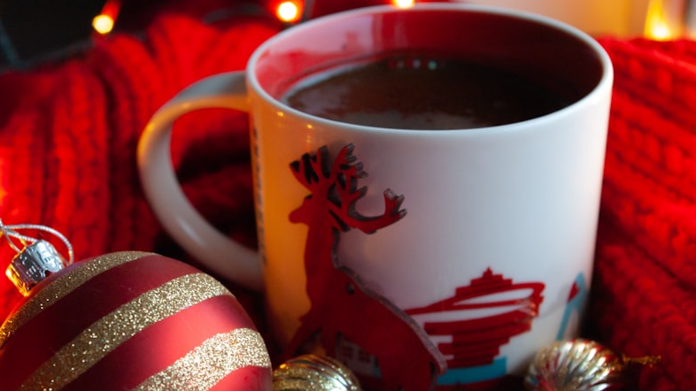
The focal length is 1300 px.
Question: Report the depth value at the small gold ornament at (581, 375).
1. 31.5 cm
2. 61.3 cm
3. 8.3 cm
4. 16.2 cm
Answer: 1. 31.5 cm

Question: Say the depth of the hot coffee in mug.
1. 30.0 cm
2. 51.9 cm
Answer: 1. 30.0 cm

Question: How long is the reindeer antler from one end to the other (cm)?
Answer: 2.6 cm

